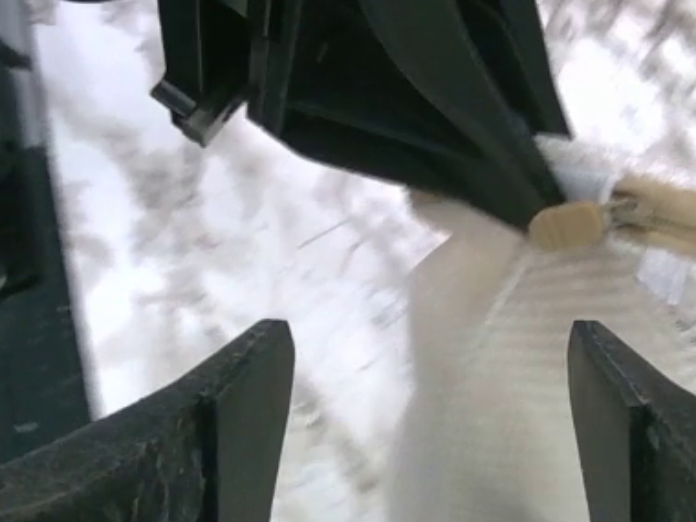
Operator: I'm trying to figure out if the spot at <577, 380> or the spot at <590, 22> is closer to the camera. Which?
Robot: The spot at <577, 380>
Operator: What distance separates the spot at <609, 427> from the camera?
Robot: 0.105 metres
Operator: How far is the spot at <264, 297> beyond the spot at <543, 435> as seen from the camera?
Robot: 0.224 metres
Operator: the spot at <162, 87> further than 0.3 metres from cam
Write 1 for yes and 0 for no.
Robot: 0
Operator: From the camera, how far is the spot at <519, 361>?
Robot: 0.207 metres
